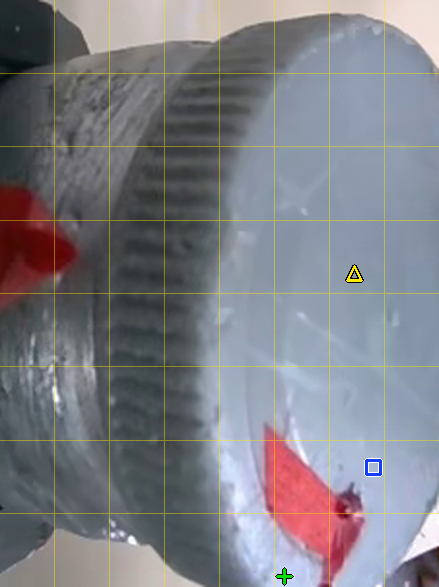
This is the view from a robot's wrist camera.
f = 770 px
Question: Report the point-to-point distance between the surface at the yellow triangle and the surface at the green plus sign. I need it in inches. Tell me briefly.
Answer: roughly 0.9 in

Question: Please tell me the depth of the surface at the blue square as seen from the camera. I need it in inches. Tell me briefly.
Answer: About 2.7 in.

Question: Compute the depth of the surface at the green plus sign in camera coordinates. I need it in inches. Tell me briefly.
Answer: 2.4 in from the camera.

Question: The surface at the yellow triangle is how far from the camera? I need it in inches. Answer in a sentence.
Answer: The depth is 2.5 in.

